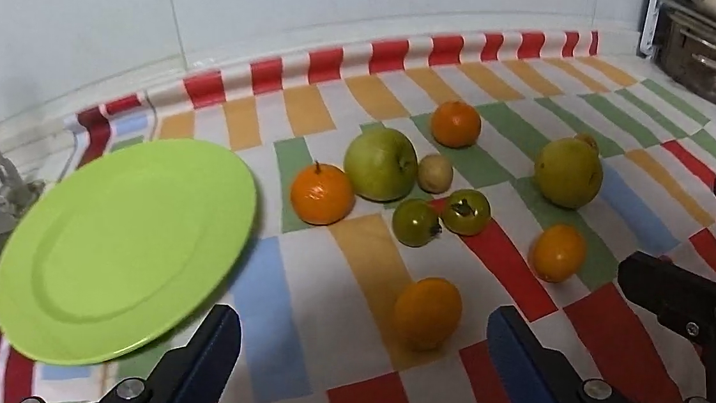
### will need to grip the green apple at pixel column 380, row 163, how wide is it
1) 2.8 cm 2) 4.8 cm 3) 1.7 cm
2

